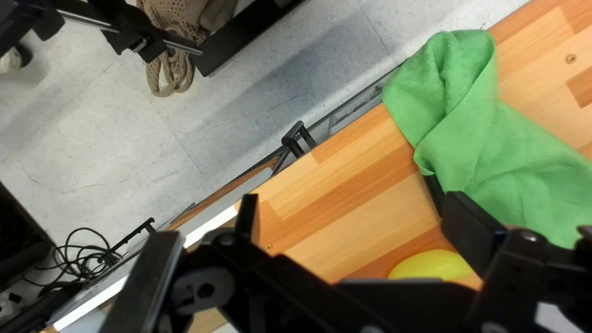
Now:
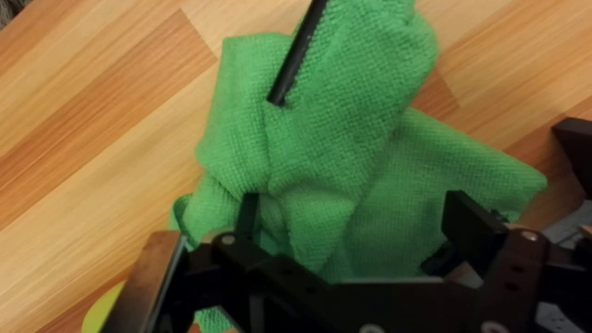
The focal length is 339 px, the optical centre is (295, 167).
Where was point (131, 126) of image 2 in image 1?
[397, 182]
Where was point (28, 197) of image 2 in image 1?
[333, 217]
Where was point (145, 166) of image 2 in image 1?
[401, 202]
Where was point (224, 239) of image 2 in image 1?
on the gripper
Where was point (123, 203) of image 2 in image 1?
[385, 221]
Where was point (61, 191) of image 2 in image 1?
[352, 214]
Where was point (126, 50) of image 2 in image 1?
[402, 145]
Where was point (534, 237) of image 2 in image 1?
on the gripper
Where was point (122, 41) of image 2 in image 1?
[401, 141]
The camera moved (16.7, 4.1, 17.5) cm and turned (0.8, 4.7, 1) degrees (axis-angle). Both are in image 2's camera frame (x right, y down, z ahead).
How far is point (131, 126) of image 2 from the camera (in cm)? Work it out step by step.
Match in image 1: (397, 182)
Lens distortion: small
Corrected for the turn = (397, 182) rotated by (-0.8, -4.7, -1) degrees = (368, 185)
Parallax in x = 368 - 131 = 237 px
Pixels from centre = 368 - 295 = 73 px
Depth = (focal length × move right - pixels from centre × move ahead) / parallax = (339 × 16.7 - 73 × 17.5) / 237 = (5661.3 - 1277.5) / 237 = 4383.8 / 237 = 18.5 cm
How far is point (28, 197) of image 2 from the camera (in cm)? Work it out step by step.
Match in image 1: (333, 217)
Lens distortion: small
Corrected for the turn = (333, 217) rotated by (-0.8, -4.7, -1) degrees = (306, 221)
Parallax in x = 306 - 28 = 278 px
Pixels from centre = 306 - 295 = 11 px
Depth = (focal length × move right - pixels from centre × move ahead) / parallax = (339 × 16.7 - 11 × 17.5) / 278 = (5661.3 - 192.5) / 278 = 5468.8 / 278 = 19.7 cm
